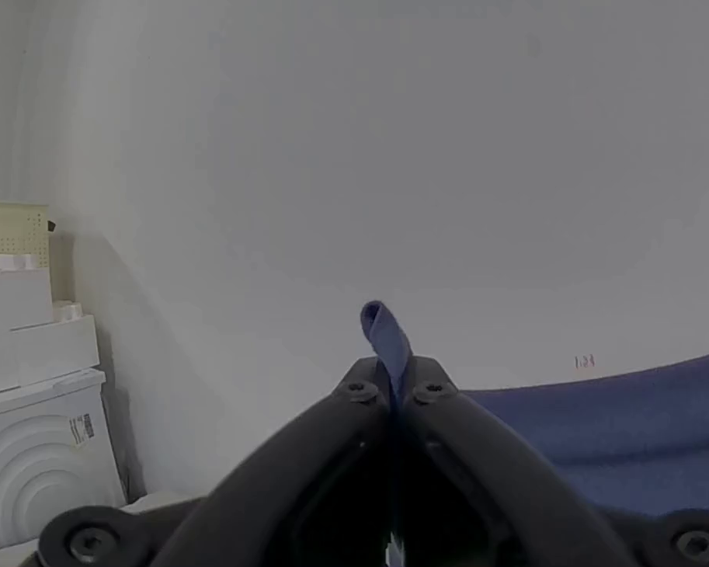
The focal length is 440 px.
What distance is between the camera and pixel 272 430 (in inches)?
42.92

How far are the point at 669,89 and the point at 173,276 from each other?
4.170 feet

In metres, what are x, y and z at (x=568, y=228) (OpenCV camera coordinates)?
(0.402, -0.089, 0.764)

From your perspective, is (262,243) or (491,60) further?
(262,243)

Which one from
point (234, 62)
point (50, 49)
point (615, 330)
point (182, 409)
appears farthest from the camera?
point (50, 49)

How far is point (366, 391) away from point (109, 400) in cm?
156.9

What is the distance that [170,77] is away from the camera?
1.106m

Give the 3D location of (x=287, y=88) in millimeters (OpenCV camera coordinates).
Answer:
(-165, -449, 956)

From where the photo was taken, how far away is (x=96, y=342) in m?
1.235

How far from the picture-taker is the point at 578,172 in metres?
0.740

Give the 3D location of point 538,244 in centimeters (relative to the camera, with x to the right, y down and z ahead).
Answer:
(34.9, -6.4, 79.0)

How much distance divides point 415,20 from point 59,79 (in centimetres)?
143.7

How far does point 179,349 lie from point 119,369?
0.325 meters

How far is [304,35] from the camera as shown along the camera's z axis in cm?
92.1

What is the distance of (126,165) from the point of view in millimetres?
1210

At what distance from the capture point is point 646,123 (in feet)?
2.201

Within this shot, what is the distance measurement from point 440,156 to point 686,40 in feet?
1.880

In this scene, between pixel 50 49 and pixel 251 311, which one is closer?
pixel 251 311

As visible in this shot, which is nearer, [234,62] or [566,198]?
[566,198]

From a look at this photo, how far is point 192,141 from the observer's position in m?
1.088

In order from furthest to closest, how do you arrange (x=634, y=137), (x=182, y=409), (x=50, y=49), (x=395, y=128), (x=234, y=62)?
(x=50, y=49)
(x=182, y=409)
(x=234, y=62)
(x=395, y=128)
(x=634, y=137)

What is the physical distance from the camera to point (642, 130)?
2.219 ft

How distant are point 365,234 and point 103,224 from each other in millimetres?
906
